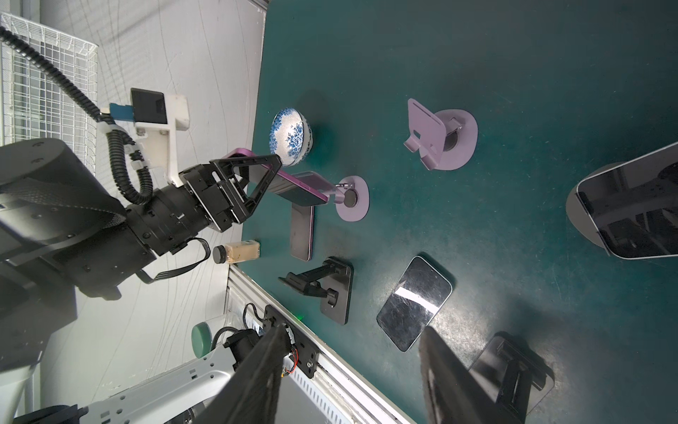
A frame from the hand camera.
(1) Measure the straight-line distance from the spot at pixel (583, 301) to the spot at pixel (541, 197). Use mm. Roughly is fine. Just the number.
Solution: 117
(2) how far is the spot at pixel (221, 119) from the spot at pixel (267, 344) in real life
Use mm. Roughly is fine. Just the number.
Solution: 688
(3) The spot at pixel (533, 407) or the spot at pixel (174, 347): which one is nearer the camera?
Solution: spot at pixel (533, 407)
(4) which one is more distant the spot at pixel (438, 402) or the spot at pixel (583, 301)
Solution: spot at pixel (583, 301)
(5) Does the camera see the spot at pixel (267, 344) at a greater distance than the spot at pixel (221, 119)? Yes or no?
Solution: No.
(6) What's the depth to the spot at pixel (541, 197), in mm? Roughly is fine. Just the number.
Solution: 292
